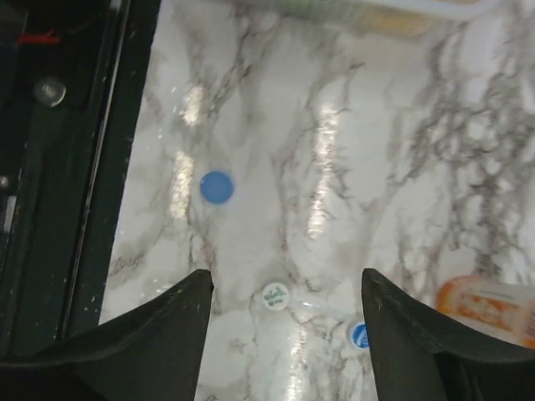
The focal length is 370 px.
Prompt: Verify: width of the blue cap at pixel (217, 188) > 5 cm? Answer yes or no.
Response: No

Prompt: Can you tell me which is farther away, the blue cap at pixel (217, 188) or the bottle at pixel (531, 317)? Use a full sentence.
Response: Of the blue cap at pixel (217, 188) and the bottle at pixel (531, 317), the more remote from the camera is the blue cap.

